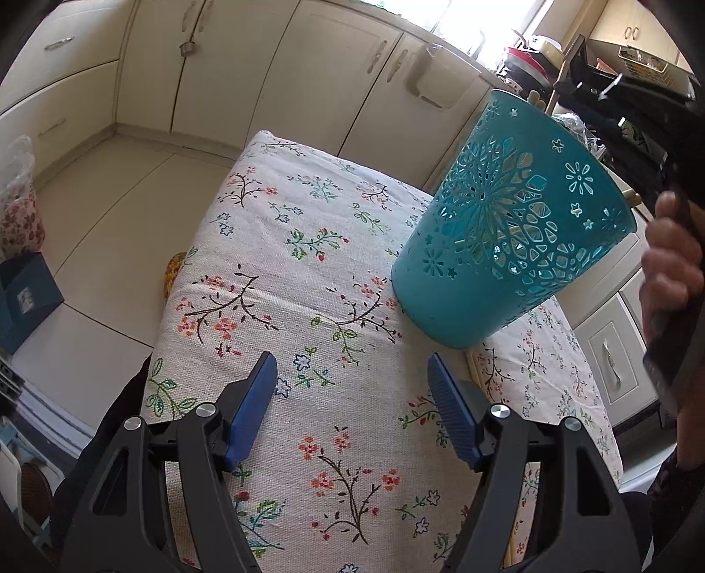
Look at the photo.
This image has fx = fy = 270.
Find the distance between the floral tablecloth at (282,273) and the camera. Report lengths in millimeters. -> Approximately 164 mm.
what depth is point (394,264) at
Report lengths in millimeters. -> Maybe 219 mm.
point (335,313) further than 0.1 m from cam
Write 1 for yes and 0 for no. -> 1
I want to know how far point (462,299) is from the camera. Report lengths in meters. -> Around 0.159 m.
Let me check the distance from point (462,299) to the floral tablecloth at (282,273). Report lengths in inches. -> ~4.5 in
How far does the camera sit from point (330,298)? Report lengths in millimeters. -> Close to 170 mm.
